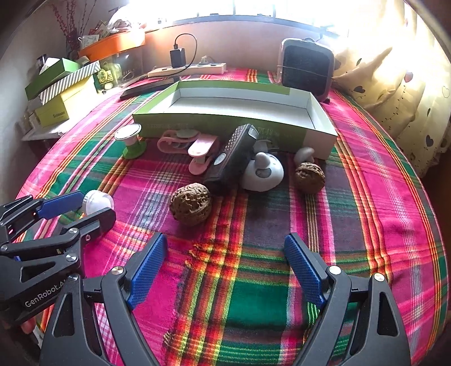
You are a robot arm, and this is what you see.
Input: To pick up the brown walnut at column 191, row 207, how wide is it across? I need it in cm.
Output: 3.0cm
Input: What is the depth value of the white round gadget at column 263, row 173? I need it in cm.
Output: Looks like 13.6cm.
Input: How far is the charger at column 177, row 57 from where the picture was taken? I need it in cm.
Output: That's 41.6cm.
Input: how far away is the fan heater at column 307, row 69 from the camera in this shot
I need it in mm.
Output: Roughly 252mm.
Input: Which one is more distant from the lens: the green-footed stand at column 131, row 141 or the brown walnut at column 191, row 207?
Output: The green-footed stand is deeper.
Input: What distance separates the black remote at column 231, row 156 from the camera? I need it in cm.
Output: 13.3cm.
